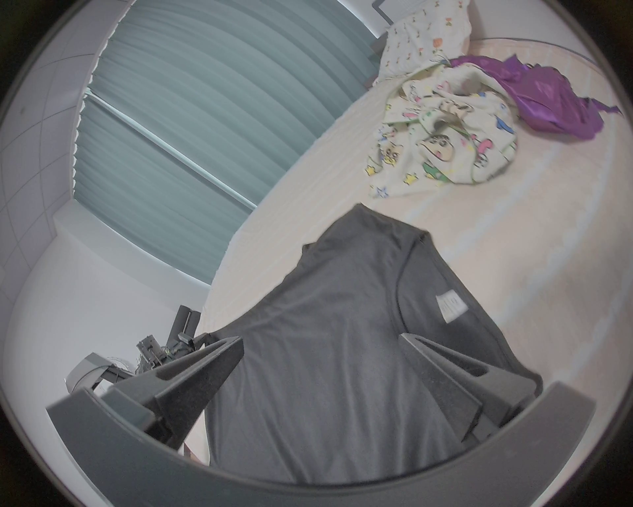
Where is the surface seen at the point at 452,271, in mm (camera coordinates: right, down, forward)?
(132, 17, 139)

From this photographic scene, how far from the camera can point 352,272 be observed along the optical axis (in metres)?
0.229

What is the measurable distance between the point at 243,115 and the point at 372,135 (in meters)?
1.215

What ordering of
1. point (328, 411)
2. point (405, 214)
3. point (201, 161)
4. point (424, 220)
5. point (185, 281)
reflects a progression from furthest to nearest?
point (185, 281), point (201, 161), point (405, 214), point (424, 220), point (328, 411)

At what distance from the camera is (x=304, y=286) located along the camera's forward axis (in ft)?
0.969

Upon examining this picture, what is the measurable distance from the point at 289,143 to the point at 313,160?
72.6cm

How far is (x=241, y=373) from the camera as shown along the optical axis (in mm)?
304

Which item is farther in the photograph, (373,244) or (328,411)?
(373,244)

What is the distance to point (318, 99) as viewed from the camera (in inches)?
40.71

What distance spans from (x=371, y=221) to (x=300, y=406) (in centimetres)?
26.8

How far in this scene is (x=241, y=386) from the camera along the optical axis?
281 millimetres

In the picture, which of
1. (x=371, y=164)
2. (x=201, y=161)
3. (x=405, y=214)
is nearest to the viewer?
(x=405, y=214)

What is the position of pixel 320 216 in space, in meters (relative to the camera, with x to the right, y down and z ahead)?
(0.009, -0.088, 0.395)

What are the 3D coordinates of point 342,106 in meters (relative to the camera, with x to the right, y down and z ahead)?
(0.203, -1.161, 1.088)

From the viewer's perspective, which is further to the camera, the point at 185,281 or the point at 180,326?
the point at 185,281

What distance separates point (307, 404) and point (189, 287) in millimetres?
2630

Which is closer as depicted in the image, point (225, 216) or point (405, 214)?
point (405, 214)

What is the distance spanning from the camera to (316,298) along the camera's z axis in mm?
260

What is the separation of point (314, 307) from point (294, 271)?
9.8 cm

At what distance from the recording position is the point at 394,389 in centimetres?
12.1

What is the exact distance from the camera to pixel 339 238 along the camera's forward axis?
28.1 cm

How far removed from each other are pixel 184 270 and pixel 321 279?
103.49 inches

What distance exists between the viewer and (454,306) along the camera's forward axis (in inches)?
4.77
